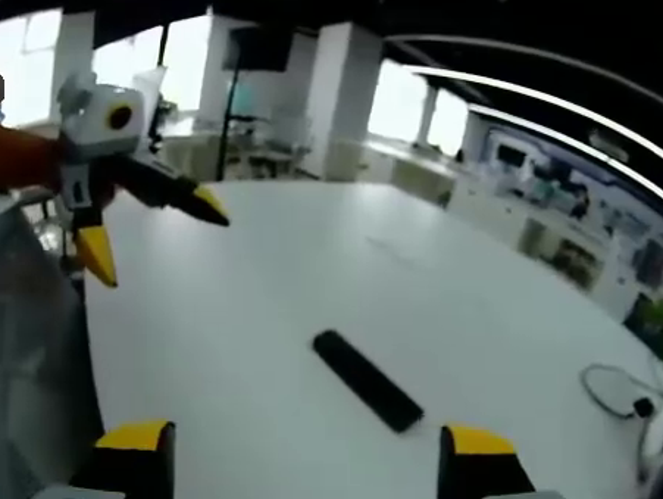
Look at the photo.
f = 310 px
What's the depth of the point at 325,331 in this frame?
37cm.
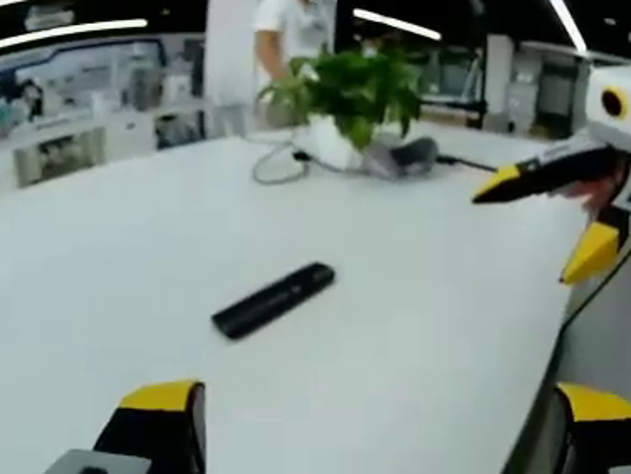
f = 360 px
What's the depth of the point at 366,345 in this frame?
31cm.
